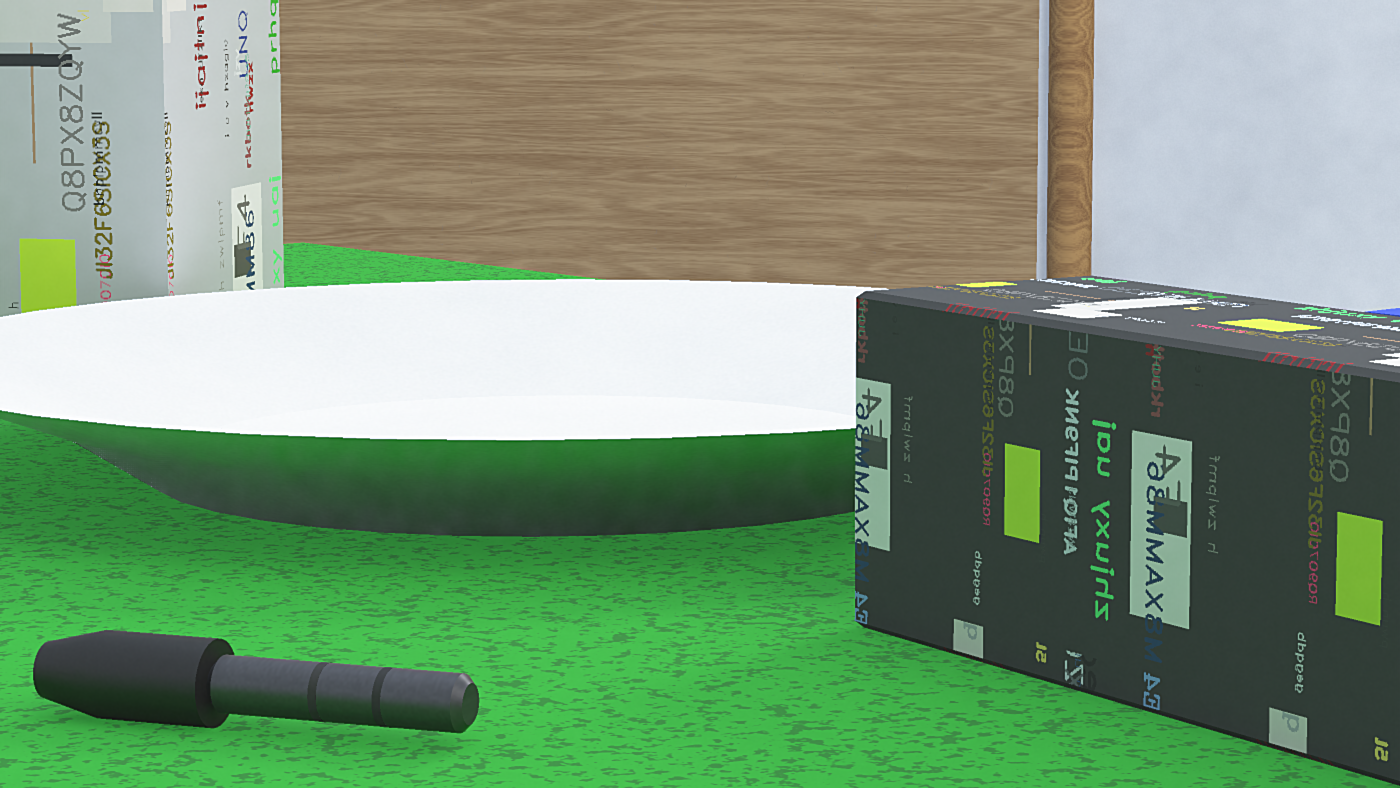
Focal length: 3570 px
- What's the 3D distance the surface at (1063, 264) to the plate @ (461, 388)? Reply in plain English.
- Around 1589 mm, point to point.
- Looking at this photo, is the surface at (927, 729) farther from the camera than the plate @ (461, 388)?
- No
- Between the surface at (263, 230) and the surface at (63, 362), what's closest to the camera? Reply in plain English.
- The closer one is the surface at (63, 362).
